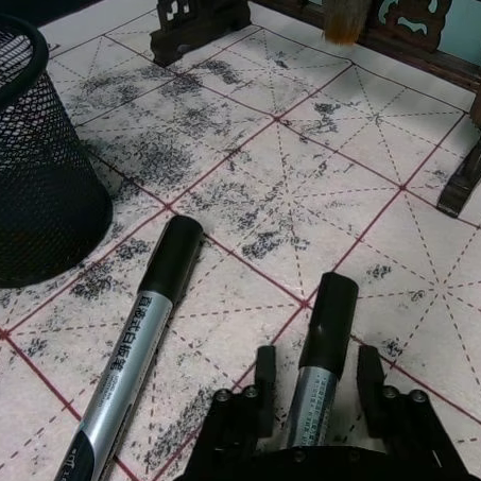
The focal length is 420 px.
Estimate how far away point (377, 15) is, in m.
0.251
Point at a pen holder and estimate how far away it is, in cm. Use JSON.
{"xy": [14, 166], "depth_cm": 17.1}
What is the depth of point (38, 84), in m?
0.169
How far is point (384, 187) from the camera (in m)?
0.261
